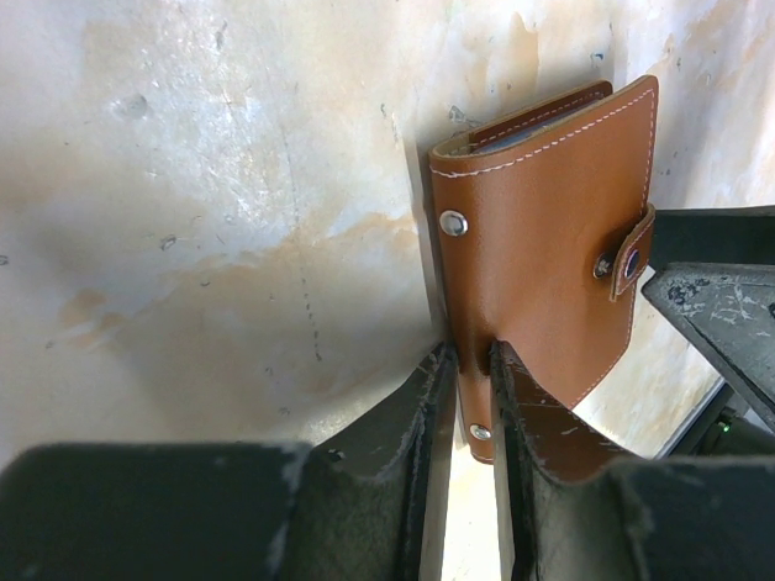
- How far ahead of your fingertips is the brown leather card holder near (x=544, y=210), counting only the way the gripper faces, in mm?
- 21 millimetres
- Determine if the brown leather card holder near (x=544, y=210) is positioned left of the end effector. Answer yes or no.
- no
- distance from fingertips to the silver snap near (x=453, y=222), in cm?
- 4.3 centimetres
